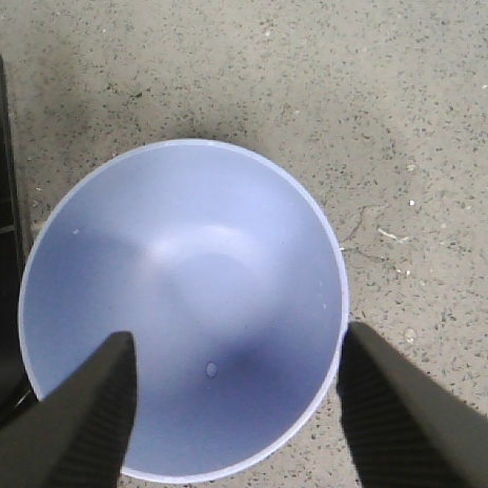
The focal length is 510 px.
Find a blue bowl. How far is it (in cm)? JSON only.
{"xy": [188, 245], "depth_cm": 30.7}
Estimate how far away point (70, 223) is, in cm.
27.1
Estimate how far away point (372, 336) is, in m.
0.11
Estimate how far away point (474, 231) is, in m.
0.29
